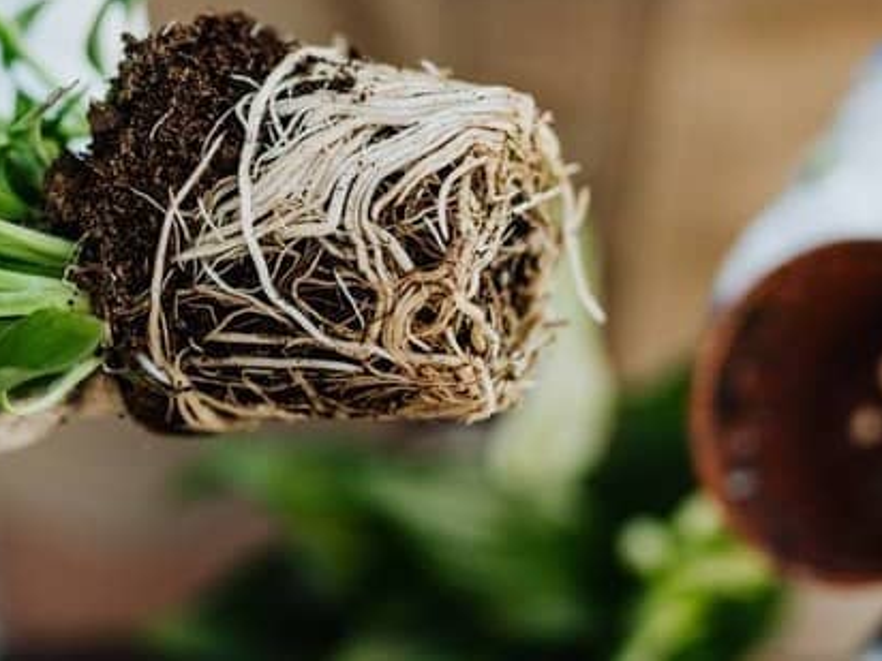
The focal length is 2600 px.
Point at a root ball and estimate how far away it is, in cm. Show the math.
Pixel: (313, 232)
Endpoints: (48, 193), (553, 266)
Span in pixels = √((553 − 48)² + (266 − 193)²) = 510 px
Actual span ≈ 10.4 cm
Distance = focal length × actual span / span in pixels = 2600 × 10.4 / 510 = 53.0 cm
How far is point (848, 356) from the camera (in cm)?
74.6
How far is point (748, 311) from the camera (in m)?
0.690
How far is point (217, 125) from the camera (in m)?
0.531
